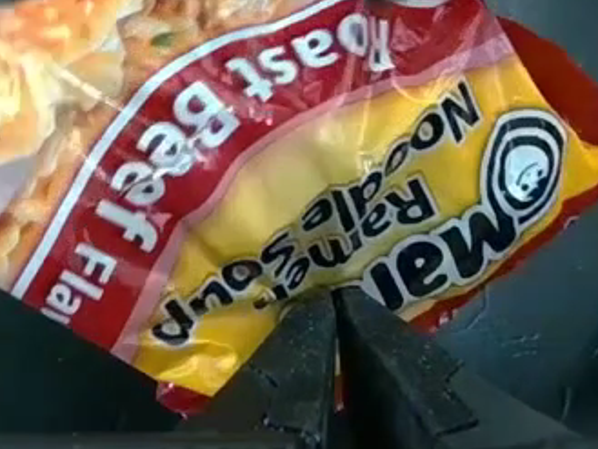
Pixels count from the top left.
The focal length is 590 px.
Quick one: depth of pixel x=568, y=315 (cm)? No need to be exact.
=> The depth is 14 centimeters.
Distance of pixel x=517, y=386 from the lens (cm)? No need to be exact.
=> Maybe 13 centimeters.
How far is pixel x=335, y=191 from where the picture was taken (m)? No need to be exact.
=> Approximately 0.09 meters.
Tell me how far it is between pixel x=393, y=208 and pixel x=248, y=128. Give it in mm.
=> approx 29 millimeters
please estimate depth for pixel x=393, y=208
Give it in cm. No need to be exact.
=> The depth is 10 centimeters.
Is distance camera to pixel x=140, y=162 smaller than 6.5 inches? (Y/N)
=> Y.
